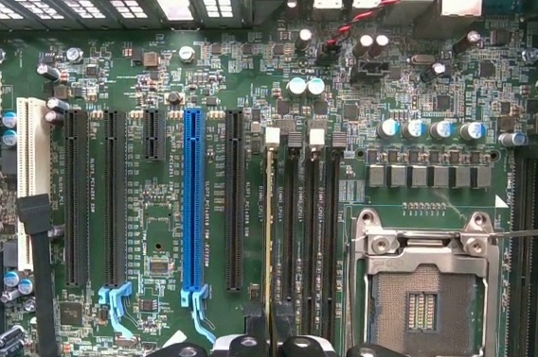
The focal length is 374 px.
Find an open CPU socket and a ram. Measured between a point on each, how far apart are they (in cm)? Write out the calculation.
Open CPU socket: pixel (419, 305), depth: about 18.6 cm
Ram: pixel (269, 233), depth: about 18.4 cm
Gap in the image plane: about 8.5 cm
Depth gap = 18.6 - 18.4 = 0.2 cm
Straight-line distance = sqrt(gap in the image plane^2 + depth gap^2) = sqrt(8.5^2 + 0.2^2) = 8.5 cm
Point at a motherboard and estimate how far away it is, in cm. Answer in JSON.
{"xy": [160, 74], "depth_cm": 19.1}
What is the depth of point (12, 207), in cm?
19.7
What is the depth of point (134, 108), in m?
0.192
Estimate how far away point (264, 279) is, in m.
0.188
